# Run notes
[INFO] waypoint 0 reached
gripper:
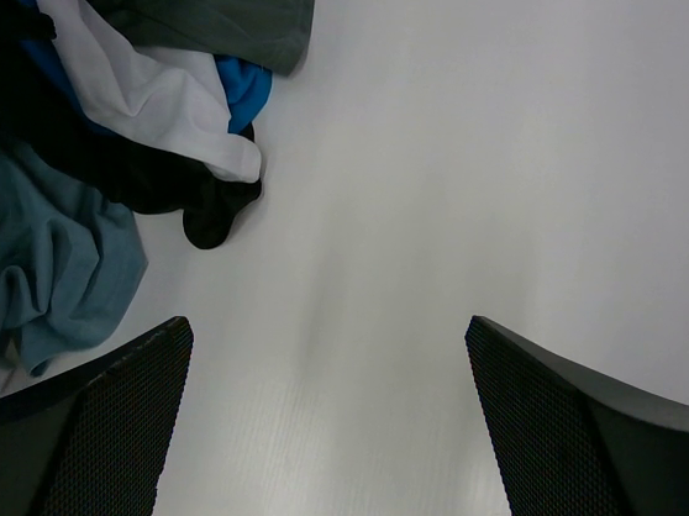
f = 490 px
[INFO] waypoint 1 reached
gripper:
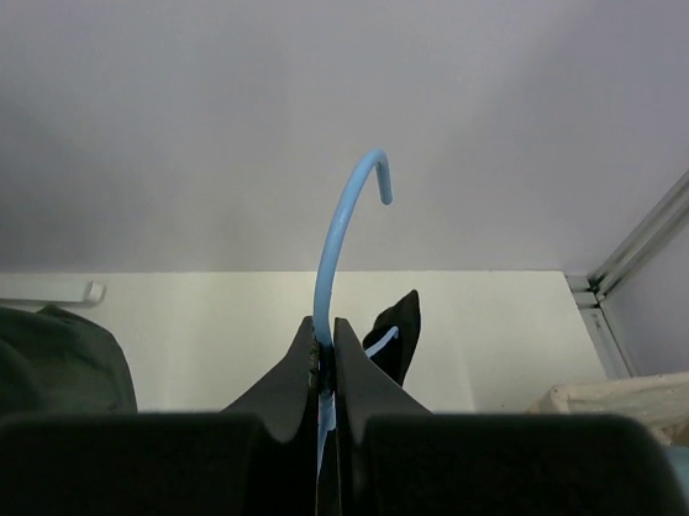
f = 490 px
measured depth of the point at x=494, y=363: 25.5 inches
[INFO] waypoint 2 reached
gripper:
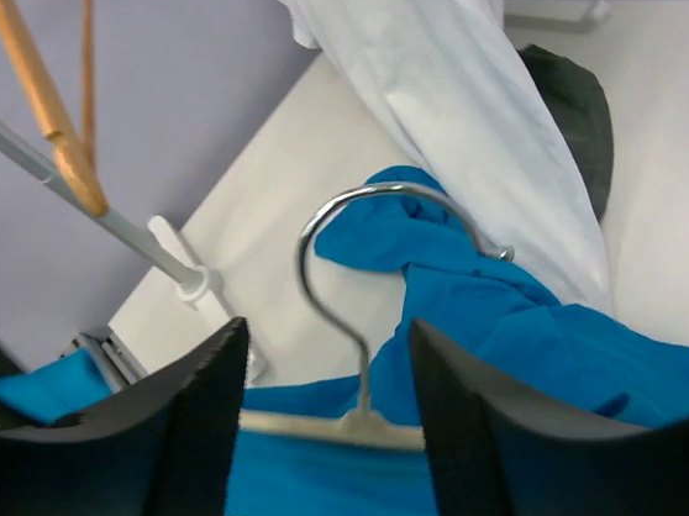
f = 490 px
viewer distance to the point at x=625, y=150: 19.0 inches
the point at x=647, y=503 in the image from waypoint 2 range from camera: 1.7 inches
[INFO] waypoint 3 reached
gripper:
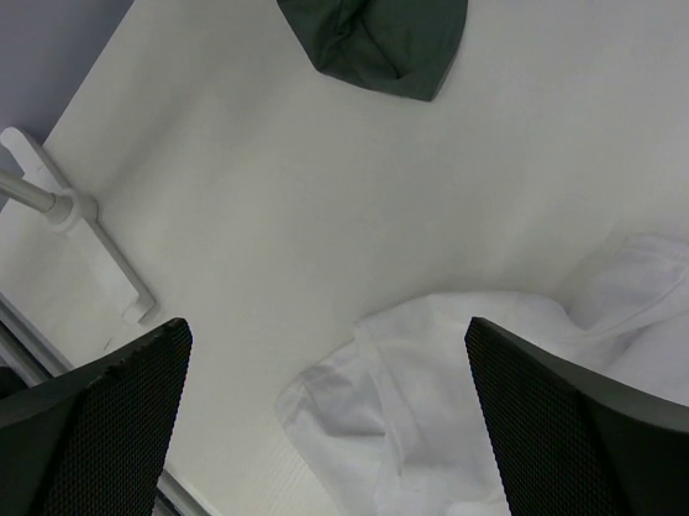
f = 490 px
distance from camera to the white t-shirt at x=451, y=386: 14.2 inches
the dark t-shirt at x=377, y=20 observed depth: 18.8 inches
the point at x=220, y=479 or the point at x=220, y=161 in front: the point at x=220, y=479
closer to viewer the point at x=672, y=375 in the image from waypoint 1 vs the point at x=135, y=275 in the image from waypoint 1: the point at x=672, y=375 in the image from waypoint 1
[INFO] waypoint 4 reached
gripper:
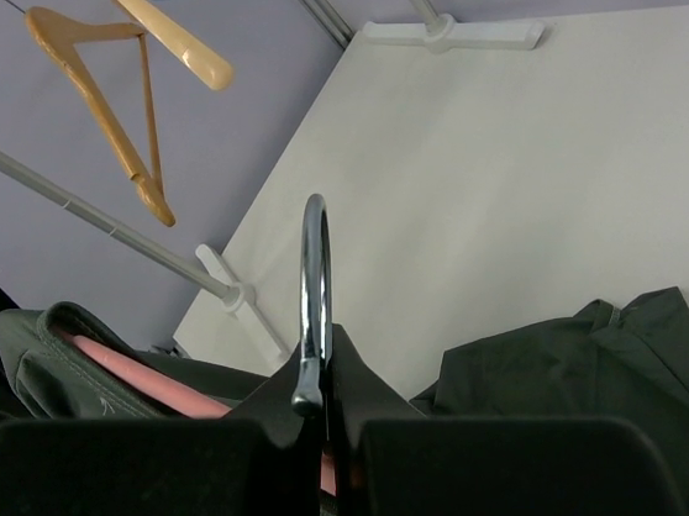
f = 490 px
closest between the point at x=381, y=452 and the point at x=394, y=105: the point at x=381, y=452
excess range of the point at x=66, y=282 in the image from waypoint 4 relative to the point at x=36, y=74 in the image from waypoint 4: 4.4 inches
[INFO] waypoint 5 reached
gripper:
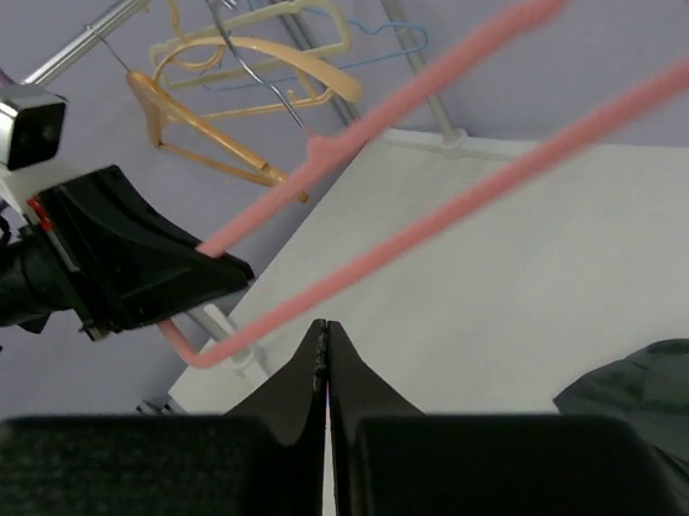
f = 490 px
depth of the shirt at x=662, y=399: 17.6 inches
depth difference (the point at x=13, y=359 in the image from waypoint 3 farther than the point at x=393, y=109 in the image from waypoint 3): 3.1 inches
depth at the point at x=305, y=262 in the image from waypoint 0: 15.0 inches
